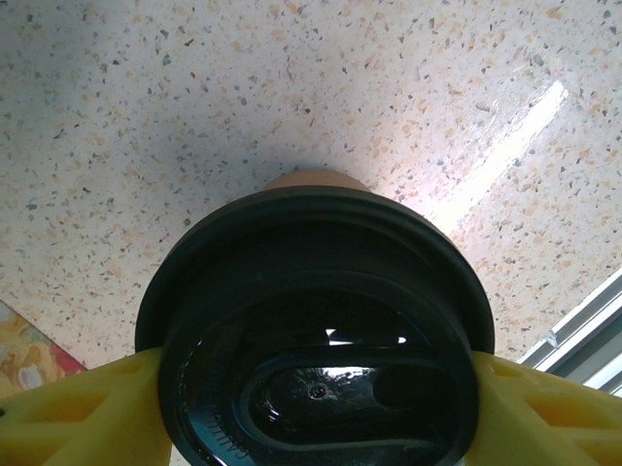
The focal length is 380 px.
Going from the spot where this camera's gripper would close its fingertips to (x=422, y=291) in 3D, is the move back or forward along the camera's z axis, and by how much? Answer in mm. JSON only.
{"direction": "back", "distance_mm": 20}

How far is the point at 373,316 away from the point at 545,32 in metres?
0.143

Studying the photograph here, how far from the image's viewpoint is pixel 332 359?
77 mm

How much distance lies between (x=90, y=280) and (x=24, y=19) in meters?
0.117

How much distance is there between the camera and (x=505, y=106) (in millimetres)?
157

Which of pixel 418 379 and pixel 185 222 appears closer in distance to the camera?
pixel 418 379

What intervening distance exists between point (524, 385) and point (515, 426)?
1.0cm

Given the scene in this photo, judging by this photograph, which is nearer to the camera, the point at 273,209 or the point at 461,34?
the point at 273,209

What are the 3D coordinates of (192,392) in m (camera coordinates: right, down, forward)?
(-0.025, 0.034, 0.080)

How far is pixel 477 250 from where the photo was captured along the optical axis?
0.599ft

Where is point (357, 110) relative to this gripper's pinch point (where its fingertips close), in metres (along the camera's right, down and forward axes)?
(0.018, -0.086, 0.067)

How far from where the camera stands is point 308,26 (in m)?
0.148

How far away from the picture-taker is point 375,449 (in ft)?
0.280

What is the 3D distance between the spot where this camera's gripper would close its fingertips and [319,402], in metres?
0.010

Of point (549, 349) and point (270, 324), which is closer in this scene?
point (270, 324)

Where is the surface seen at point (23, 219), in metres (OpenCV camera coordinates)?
(-0.139, -0.006, 0.181)

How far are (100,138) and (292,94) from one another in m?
0.087

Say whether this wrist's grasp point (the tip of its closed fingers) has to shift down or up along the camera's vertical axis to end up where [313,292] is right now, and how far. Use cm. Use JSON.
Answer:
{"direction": "up", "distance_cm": 2.3}

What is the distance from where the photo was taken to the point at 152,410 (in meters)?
0.078

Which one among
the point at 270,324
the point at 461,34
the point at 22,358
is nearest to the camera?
the point at 270,324

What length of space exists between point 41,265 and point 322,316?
18.1 centimetres

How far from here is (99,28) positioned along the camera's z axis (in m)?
0.150

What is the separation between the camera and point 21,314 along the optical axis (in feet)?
0.663

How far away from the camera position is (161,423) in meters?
0.083

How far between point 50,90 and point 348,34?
127mm

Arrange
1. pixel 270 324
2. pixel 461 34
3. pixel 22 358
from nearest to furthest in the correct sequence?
pixel 270 324 < pixel 461 34 < pixel 22 358

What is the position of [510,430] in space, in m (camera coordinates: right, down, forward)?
(0.035, 0.035, 0.066)
